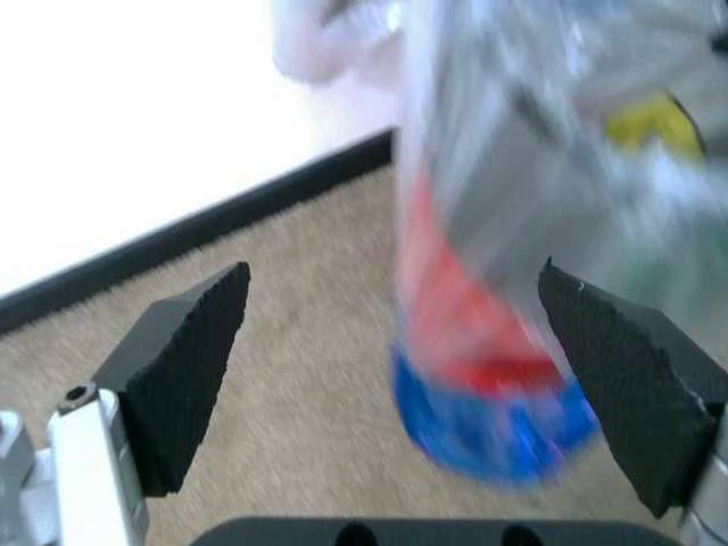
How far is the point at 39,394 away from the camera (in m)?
0.455

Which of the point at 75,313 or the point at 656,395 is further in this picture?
the point at 75,313

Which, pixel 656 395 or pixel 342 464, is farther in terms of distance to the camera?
pixel 342 464

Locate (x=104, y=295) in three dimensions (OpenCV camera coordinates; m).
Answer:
(-0.358, 0.021, 0.507)

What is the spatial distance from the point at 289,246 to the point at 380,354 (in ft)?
0.582

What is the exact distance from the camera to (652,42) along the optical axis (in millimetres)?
270

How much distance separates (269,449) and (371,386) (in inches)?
5.09

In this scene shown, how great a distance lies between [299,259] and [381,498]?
0.255 metres

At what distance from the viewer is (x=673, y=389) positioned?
0.257 feet

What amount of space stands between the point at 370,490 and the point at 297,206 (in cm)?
31.2

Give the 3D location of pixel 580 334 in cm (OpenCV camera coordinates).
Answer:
(6.3, 1.3, 10.7)

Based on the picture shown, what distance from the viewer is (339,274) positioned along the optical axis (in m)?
0.507

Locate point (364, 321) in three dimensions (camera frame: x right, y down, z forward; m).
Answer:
(0.003, 0.045, 0.477)

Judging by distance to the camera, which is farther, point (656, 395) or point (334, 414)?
point (334, 414)

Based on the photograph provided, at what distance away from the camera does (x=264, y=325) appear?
1.581 ft

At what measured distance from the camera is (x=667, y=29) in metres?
0.266

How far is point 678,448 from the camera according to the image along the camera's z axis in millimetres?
77

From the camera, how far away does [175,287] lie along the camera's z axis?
0.510 m

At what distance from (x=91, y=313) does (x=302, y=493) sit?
347mm

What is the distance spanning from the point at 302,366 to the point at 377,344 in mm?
95

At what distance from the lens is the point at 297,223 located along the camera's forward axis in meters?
0.541
